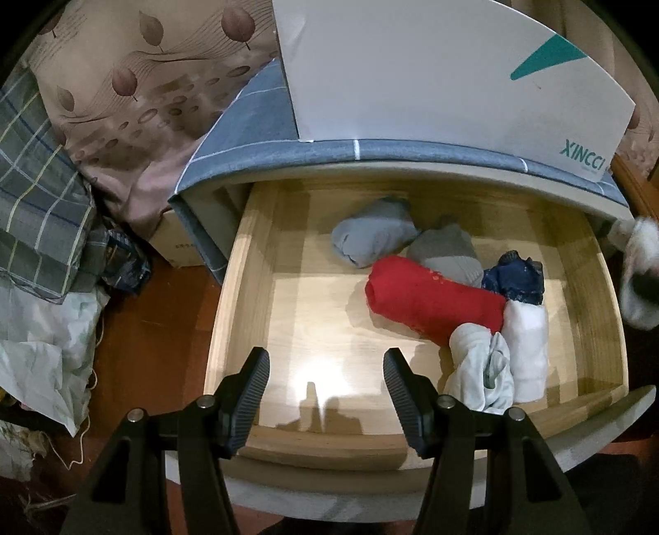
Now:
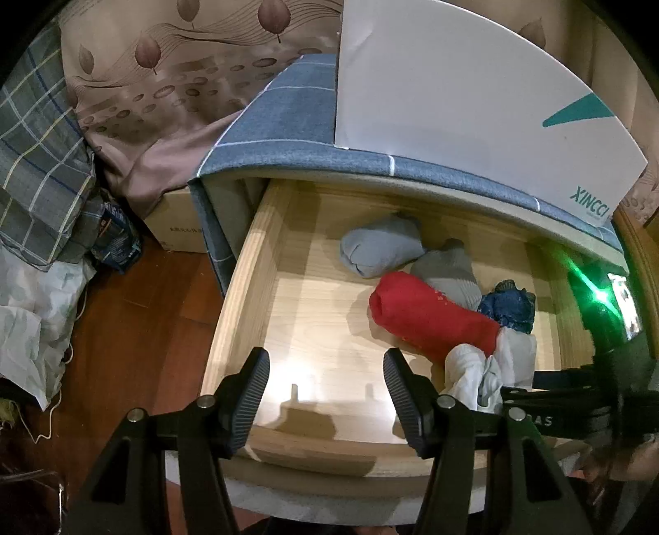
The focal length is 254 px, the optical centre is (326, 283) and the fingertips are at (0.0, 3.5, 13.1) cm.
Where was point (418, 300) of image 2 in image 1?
[412, 283]
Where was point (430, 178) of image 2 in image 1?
[399, 155]
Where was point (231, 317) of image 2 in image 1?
[224, 322]
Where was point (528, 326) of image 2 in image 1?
[537, 296]
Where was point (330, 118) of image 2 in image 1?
[291, 114]
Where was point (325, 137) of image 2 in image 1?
[291, 134]
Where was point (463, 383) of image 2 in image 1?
[466, 365]
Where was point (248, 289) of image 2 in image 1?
[239, 294]
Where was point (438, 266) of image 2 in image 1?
[434, 245]
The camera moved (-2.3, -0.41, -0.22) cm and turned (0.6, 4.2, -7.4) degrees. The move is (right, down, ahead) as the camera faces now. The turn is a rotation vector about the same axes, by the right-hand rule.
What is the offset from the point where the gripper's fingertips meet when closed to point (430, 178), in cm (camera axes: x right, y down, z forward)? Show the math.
Match in image 1: (399, 155)
Lens distortion: too large to triangulate
Depth by eye: about 14.5 cm
Right of the camera: about 6.8 cm
Down from the camera: about -6.8 cm
From the fingertips = (right, down, depth) - fingertips = (6.8, -6.8, 14.5) - (0.0, 3.5, 13.1) = (6.8, -10.3, 1.4) cm
If I closed now, would that point be between the fingertips? no
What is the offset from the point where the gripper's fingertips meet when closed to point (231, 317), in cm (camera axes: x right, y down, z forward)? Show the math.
Match in image 1: (224, 322)
Lens distortion: small
Corrected for the turn = (224, 322) rotated by (-0.6, -4.2, 7.4) degrees = (197, 311)
Disparity in x = 197 - 231 = -34 px
Pixels from centre = 197 - 326 = -129 px
Depth = (focal length * move right - pixels from centre * move ahead) / disparity = (254 * (-2.3) - (-129) * (-0.22)) / (-34) = (-584.2 - 28.38) / (-34) = -612.58 / (-34) = 18.0 cm
Right of the camera: about -7.1 cm
Down from the camera: about 2.5 cm
From the fingertips = (right, down, depth) - fingertips = (-7.1, 2.5, 18.0) - (0.0, 3.5, 13.1) = (-7.1, -1.0, 4.9) cm
If I closed now, would that point be between the fingertips? no
